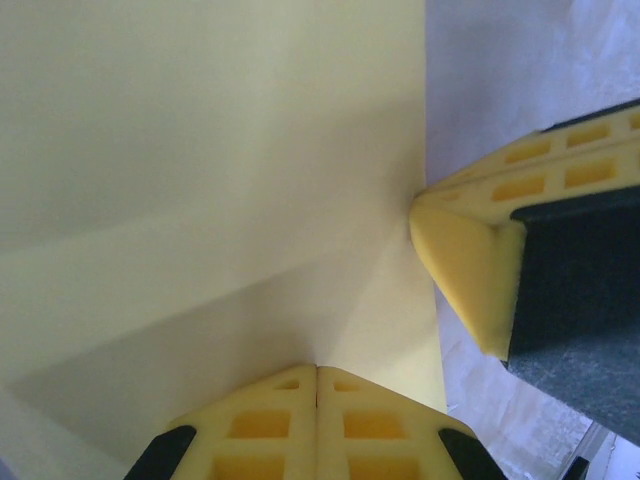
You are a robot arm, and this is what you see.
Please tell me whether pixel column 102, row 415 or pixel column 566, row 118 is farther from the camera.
Of the two, pixel column 102, row 415 and pixel column 566, row 118, the farther is pixel column 566, row 118.
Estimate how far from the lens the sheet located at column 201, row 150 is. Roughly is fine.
Seen from the camera, the sheet located at column 201, row 150 lies at a depth of 64 millimeters.
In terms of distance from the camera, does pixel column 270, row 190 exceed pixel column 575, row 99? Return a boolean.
False
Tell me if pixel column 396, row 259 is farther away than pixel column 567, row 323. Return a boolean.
True
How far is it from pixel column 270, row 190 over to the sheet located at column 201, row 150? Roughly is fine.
The distance of pixel column 270, row 190 from the sheet located at column 201, row 150 is about 16 millimeters.
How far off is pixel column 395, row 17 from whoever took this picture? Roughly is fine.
From the lens, pixel column 395, row 17 is about 85 millimeters away.
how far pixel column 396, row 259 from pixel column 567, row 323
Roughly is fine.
Pixel column 396, row 259 and pixel column 567, row 323 are 45 millimeters apart.
